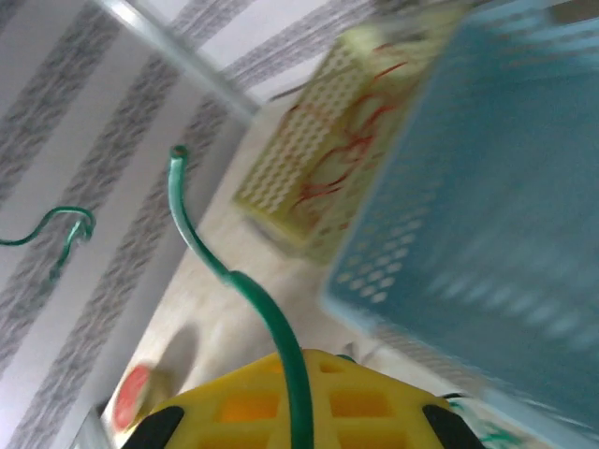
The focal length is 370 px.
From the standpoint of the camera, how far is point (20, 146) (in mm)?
633

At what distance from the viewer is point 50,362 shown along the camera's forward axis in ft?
2.209

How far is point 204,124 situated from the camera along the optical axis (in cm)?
83.6

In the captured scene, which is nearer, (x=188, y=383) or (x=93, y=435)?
(x=188, y=383)

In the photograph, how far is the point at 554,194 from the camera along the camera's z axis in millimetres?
282

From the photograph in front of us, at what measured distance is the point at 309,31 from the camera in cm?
60.8

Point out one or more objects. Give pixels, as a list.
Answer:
- green strand (239,282)

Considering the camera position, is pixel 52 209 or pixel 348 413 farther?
pixel 52 209

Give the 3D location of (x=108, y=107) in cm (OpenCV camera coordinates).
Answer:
(-37.5, -23.8, 71.5)

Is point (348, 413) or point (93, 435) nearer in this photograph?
point (348, 413)

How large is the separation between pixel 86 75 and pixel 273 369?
2.610ft

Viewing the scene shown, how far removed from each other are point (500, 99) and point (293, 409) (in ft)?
1.276

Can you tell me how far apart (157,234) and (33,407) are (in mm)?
381

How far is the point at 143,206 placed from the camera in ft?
2.509

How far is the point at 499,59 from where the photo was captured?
345mm

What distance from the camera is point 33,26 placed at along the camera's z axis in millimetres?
637

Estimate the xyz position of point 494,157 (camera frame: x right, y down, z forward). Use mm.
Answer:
(179, -65, 335)

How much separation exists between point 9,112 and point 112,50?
0.218m
